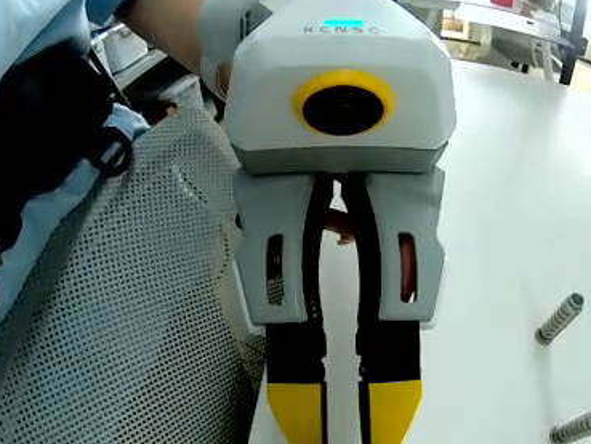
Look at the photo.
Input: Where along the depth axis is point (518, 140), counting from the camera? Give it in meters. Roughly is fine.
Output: 0.39 m.
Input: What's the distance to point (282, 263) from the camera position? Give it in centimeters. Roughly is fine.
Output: 13 cm.
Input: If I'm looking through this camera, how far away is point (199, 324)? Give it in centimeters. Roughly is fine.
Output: 24 cm.
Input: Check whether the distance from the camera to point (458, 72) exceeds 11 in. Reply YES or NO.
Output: YES.
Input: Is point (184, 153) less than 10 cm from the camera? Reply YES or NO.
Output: NO.
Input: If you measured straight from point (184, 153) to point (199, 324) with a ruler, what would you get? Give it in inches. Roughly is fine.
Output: 5 in.
